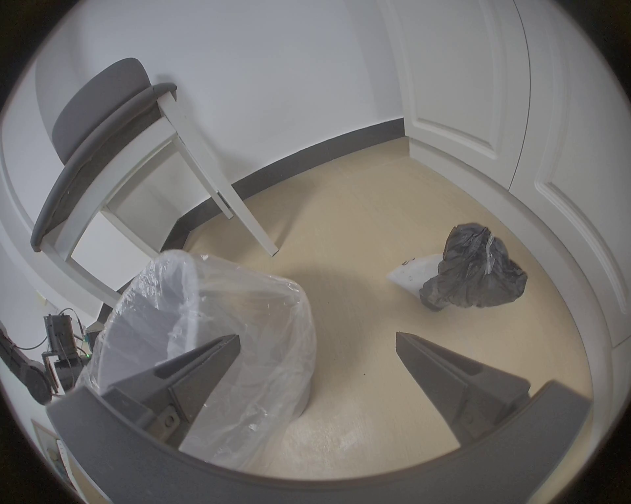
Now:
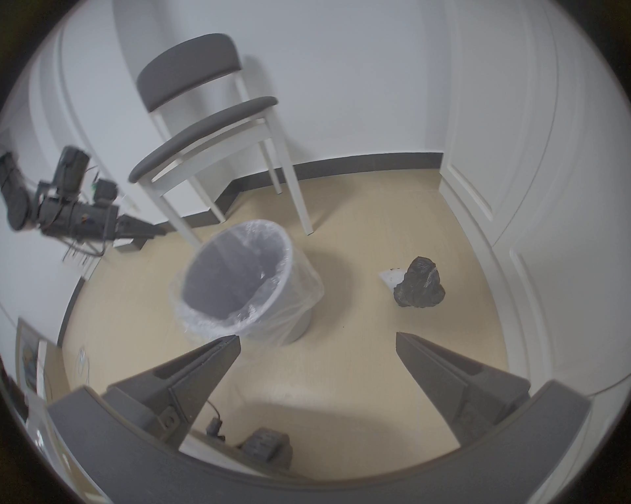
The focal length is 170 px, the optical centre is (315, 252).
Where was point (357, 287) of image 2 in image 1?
[363, 306]
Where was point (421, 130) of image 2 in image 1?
[367, 100]
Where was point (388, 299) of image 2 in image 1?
[416, 309]
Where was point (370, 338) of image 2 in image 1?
[410, 376]
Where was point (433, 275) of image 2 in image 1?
[494, 248]
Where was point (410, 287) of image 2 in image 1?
[456, 282]
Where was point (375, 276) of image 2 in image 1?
[382, 282]
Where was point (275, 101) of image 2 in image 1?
[172, 86]
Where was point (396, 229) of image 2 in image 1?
[382, 211]
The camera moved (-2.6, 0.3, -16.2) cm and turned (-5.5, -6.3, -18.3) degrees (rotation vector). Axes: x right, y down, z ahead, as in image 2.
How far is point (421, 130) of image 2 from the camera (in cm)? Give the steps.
Same point in image 1: (367, 100)
Lens distortion: too large to triangulate
Estimated depth ≈ 60.1 cm
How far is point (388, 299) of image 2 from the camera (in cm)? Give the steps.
Same point in image 1: (416, 309)
Lens distortion: too large to triangulate
Estimated depth ≈ 41.6 cm
